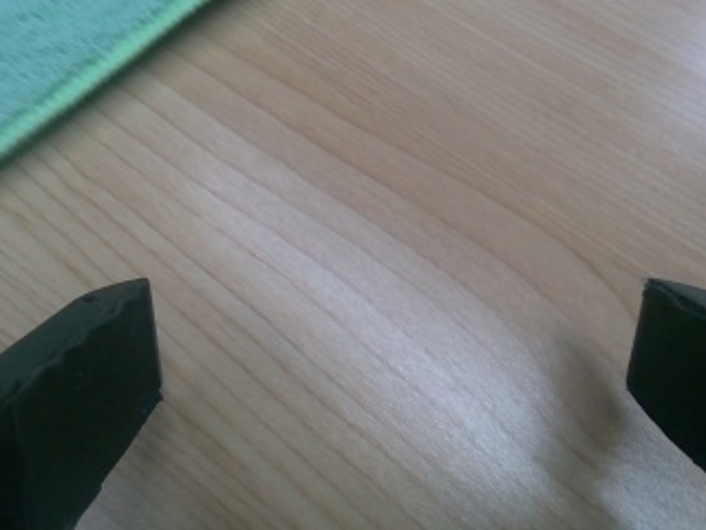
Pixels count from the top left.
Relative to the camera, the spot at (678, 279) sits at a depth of 4.5 in.
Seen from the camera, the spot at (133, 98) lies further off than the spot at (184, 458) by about 1.5 in.
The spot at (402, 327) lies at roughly 4.3 in from the camera.
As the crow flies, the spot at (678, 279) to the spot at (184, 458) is 4.7 in.
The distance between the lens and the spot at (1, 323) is 4.3 in.
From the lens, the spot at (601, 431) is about 3.9 in away.
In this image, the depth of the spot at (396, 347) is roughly 4.2 in.
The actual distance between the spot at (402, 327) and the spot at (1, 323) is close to 3.6 in.
